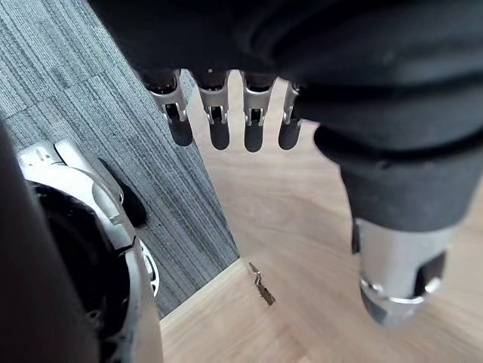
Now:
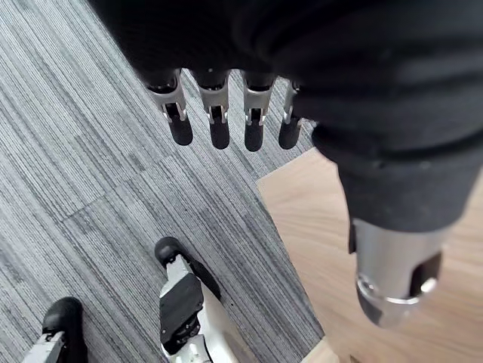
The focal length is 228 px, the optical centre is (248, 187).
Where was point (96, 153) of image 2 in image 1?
[16, 64]
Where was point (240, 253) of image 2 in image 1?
[170, 182]
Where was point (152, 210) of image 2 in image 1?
[77, 130]
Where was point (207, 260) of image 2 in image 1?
[136, 185]
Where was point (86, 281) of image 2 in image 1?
hidden
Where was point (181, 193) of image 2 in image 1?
[109, 116]
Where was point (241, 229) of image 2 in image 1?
[172, 160]
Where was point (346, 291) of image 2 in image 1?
[238, 206]
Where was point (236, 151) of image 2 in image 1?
hidden
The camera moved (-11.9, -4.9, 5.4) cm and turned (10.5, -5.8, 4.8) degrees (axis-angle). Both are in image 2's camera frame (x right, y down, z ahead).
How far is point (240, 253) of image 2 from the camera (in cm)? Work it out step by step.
In image 1: (170, 182)
Lens distortion: small
Without the rotation = (170, 182) rotated by (-10.5, 5.8, -4.8) degrees = (196, 229)
Shift in x = 196 - 240 = -44 px
Pixels from centre = 196 - 248 = -52 px
Depth = (focal length × move right - pixels from centre × move ahead) / shift = (228 × (-11.9) - (-52) × 5.4) / (-44) = (-2713.2 - (-280.8)) / (-44) = -2432.4 / (-44) = 55.3 cm
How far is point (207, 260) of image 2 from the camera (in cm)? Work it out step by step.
In image 1: (136, 185)
Lens distortion: small
Without the rotation = (136, 185) rotated by (-10.5, 5.8, -4.8) degrees = (164, 235)
Shift in x = 164 - 207 = -43 px
Pixels from centre = 164 - 248 = -84 px
Depth = (focal length × move right - pixels from centre × move ahead) / shift = (228 × (-11.9) - (-84) × 5.4) / (-43) = (-2713.2 - (-453.6)) / (-43) = -2259.6 / (-43) = 52.5 cm
